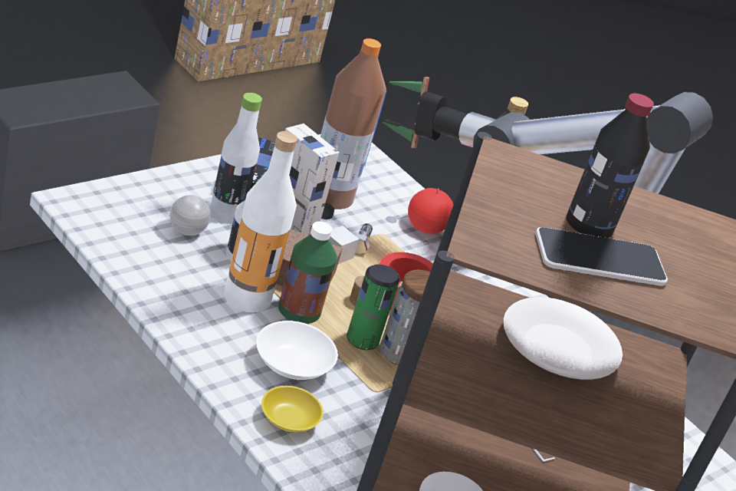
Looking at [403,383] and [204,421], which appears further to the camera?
[204,421]

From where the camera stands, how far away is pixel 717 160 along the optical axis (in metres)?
4.665

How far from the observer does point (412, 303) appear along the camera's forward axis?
1.982 metres

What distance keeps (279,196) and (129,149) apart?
1.503 metres

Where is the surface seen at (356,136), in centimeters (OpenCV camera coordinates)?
(-1.9, -18.5, 227.8)

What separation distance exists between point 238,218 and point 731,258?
2.644 feet

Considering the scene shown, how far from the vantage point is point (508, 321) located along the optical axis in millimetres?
1792

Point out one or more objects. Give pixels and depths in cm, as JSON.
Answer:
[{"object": "plate", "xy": [563, 338], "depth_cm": 181.7}, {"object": "bottle", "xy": [612, 170], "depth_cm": 157.2}]

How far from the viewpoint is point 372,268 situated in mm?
2011

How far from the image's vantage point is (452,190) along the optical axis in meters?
4.071

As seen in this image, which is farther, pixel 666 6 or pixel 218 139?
pixel 666 6

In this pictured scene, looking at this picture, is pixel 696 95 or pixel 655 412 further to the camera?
pixel 696 95

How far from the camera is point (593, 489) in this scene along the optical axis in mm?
1926

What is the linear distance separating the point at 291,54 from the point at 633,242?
2917 millimetres

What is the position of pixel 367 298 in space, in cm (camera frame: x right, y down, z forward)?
(-0.1, 8.0, 200.8)

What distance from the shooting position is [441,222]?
233.3 centimetres

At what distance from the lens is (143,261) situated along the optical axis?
2.112m

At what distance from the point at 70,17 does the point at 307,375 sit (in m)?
2.741
